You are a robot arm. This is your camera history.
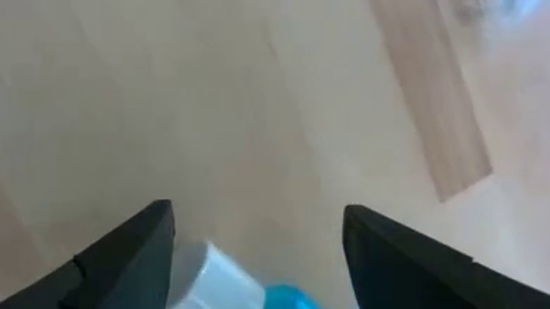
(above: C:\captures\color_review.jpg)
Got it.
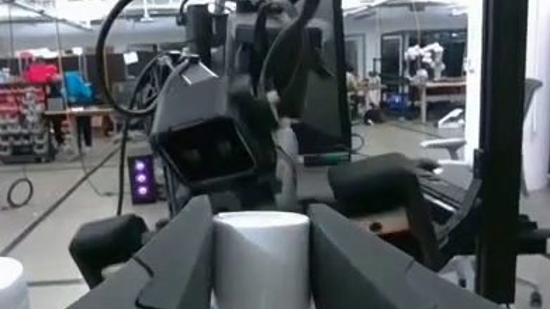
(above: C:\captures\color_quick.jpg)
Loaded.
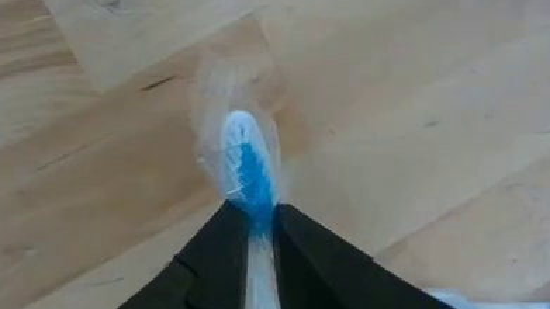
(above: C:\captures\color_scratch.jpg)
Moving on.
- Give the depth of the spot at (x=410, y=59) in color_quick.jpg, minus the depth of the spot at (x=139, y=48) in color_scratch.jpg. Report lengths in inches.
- 191.3 inches
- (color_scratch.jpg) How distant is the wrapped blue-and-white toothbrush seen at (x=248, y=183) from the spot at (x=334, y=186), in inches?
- 1.1 inches
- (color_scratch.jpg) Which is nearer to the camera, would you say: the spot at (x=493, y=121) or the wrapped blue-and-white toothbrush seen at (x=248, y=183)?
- The wrapped blue-and-white toothbrush seen at (x=248, y=183)
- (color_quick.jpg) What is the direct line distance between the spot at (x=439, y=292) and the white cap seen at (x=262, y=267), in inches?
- 1.4 inches
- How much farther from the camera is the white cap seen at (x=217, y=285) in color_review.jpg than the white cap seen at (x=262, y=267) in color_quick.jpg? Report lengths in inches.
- 0.9 inches
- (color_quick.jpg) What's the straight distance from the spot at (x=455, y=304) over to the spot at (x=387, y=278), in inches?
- 0.4 inches
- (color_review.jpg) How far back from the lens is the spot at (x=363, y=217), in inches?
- 4.0 inches
